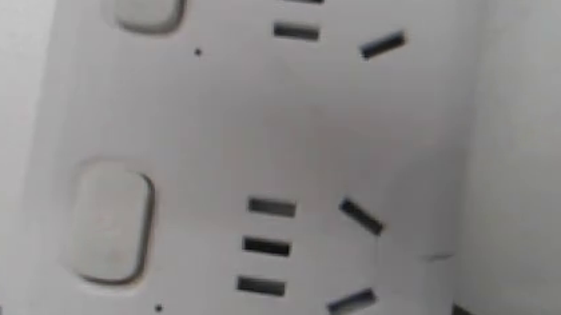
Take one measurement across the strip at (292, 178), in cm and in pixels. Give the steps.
Real size ≈ 6.6 cm
Edge pixels: (30, 152), (458, 196)
Size in pixels = √((458 − 30)² + (196 − 152)²) = 430 px
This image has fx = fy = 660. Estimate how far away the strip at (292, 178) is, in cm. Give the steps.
Depth = focal length × real size ÷ size in pixels = 660 × 6.6 ÷ 430 = 10.1 cm
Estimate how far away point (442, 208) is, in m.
0.099
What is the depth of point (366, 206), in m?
0.099
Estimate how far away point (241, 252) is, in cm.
9.8
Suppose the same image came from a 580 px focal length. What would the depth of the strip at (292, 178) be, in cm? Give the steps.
Depth = focal length × real size ÷ size in pixels = 580 × 6.6 ÷ 430 = 8.9 cm
